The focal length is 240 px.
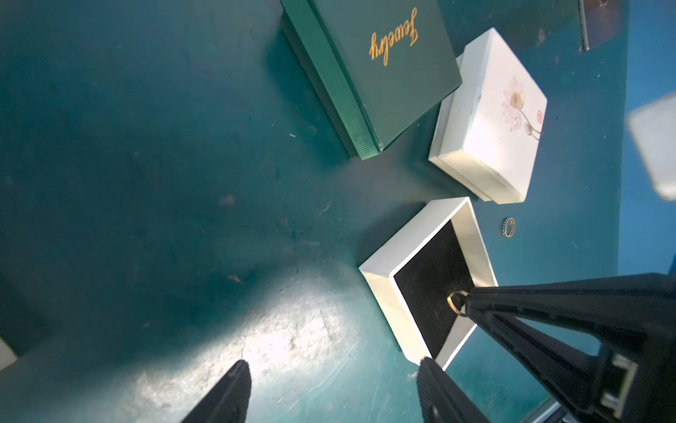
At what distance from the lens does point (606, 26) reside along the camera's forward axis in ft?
1.087

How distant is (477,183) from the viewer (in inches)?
7.60

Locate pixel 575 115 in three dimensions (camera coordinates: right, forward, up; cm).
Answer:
(31.0, 30.4, 13.2)

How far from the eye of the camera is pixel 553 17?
0.267 m

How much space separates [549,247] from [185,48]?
39.3 centimetres

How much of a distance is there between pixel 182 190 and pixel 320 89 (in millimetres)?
89

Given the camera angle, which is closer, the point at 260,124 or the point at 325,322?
the point at 260,124

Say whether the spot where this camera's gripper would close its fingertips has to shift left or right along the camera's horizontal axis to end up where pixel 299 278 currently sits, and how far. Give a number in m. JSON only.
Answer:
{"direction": "left", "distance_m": 0.021}

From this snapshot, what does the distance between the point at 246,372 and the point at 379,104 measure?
0.128 metres

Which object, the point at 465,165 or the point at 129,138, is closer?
the point at 129,138

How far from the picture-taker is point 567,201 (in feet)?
1.005

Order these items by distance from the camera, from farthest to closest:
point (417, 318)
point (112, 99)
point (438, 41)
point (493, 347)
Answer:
1. point (493, 347)
2. point (417, 318)
3. point (438, 41)
4. point (112, 99)

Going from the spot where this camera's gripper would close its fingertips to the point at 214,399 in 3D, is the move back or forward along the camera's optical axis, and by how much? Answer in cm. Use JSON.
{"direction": "back", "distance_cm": 2.4}

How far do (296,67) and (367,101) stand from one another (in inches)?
1.96

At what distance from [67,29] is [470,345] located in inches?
12.82

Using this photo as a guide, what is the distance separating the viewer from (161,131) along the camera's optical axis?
10.9 centimetres

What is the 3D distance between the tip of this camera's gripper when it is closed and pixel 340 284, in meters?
0.063

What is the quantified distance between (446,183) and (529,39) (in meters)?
0.190

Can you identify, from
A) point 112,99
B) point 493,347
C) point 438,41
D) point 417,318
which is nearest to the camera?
point 112,99

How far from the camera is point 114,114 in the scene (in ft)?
0.332

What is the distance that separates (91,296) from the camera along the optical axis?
0.100 m

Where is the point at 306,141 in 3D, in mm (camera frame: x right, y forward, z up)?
(-17, 141, 46)

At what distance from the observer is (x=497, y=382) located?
0.825ft

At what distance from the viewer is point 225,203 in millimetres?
123

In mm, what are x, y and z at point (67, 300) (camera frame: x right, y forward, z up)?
(-110, 97, -29)

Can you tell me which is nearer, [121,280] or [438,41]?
[121,280]

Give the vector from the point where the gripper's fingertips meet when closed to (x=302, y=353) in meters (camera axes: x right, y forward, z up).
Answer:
(-0.020, 0.051, -0.024)
